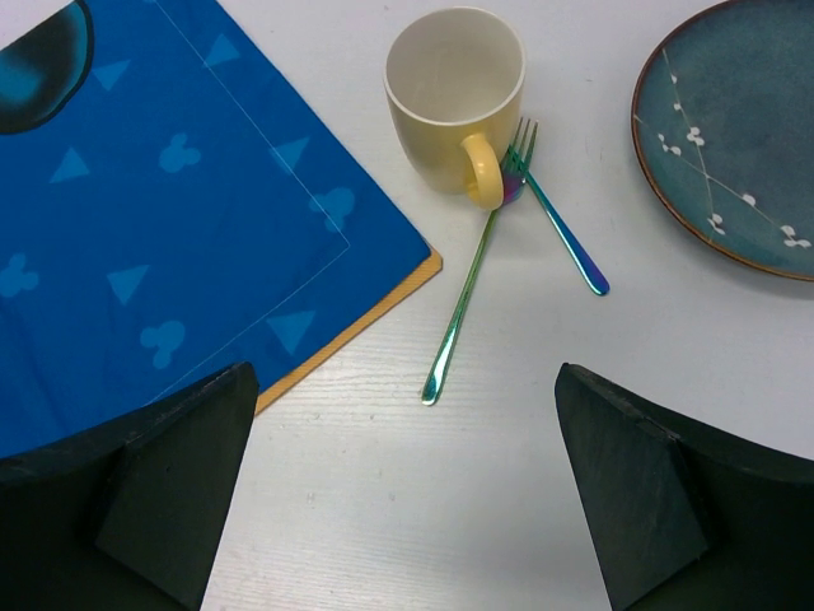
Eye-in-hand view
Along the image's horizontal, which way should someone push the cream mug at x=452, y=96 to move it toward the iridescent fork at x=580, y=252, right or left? right
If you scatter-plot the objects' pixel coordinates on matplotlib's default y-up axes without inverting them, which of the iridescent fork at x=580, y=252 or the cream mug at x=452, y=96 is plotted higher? the iridescent fork
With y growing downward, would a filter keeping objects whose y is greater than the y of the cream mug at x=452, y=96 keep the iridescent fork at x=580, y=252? yes
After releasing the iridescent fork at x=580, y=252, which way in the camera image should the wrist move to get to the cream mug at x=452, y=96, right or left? left
